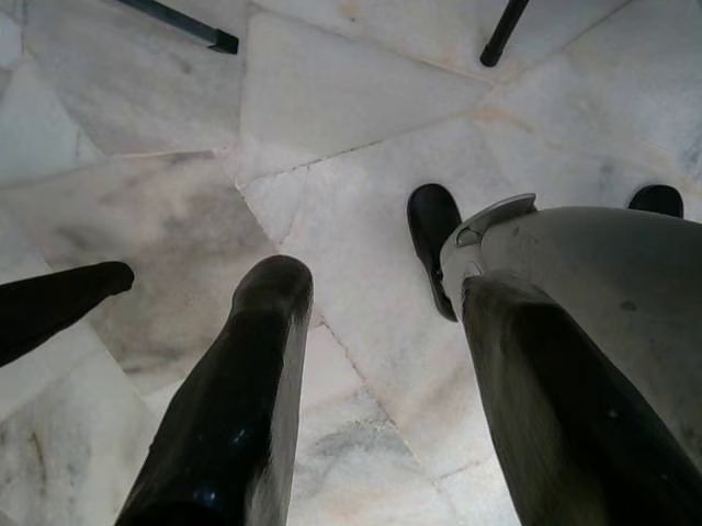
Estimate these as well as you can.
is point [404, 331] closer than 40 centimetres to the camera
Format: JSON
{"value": false}
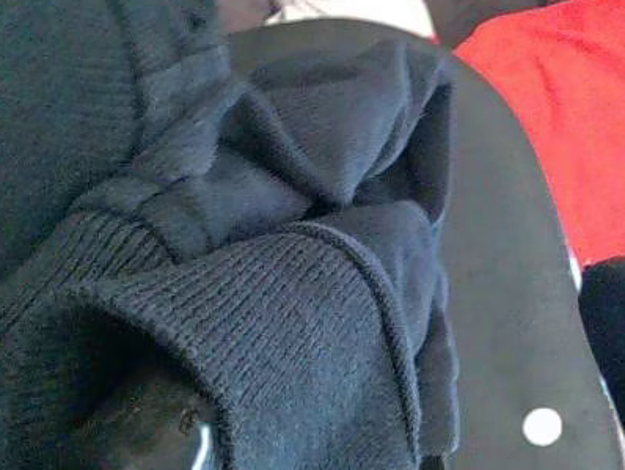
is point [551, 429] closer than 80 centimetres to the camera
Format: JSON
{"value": true}
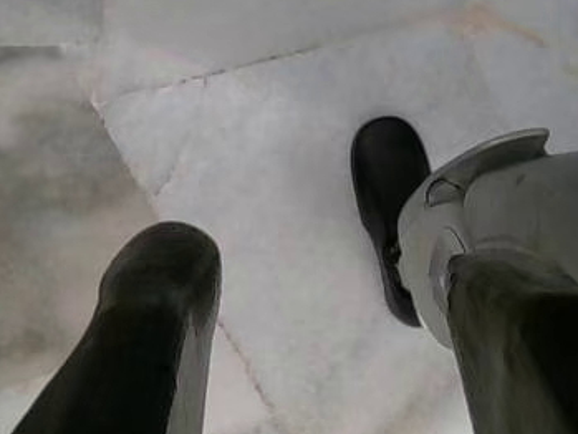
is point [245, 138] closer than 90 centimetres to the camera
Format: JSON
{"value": true}
